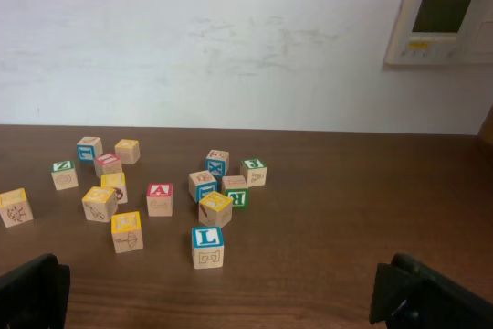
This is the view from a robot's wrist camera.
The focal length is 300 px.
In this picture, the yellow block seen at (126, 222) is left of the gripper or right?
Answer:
left
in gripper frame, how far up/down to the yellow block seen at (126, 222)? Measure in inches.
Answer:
4.8 in down
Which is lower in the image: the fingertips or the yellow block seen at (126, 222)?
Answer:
the fingertips
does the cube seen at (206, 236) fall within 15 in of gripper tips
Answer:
yep
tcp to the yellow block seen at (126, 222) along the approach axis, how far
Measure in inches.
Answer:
7.6 in
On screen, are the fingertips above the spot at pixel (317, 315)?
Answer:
yep
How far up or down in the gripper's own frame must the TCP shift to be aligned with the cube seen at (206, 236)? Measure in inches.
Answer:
4.8 in down
